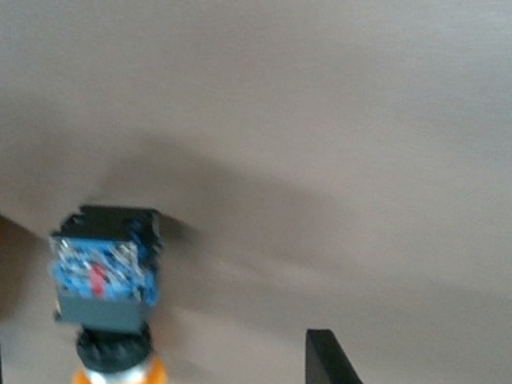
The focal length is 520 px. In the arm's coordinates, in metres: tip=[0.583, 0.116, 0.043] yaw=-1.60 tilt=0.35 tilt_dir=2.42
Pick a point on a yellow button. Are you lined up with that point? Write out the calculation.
Yellow button: at (108, 309)
Going straight down, the gripper lands at: (192, 254)
Offset right in the picture ≈ -0.026 m
Offset up in the picture ≈ -0.009 m
Picture right, in the arm's axes = (cos(yaw), sin(yaw)) = (cos(-1.60), sin(-1.60)) = (-0.029, -1.000)
Picture up, in the arm's axes = (-sin(yaw), cos(yaw)) = (1.000, -0.029)
Move = offset right × picture right + offset up × picture up = -0.026 × (-0.029, -1.000) + (-0.009) × (1.000, -0.029) = (-0.008, 0.026) m
Target = tip + move = (0.583, 0.116) + (-0.008, 0.026) = (0.575, 0.142) m
Distance to move = √((-0.008)² + 0.026²) = 0.027 m
Lined up (within 0.02 m)? 0.027 ≥ 0.02, so no
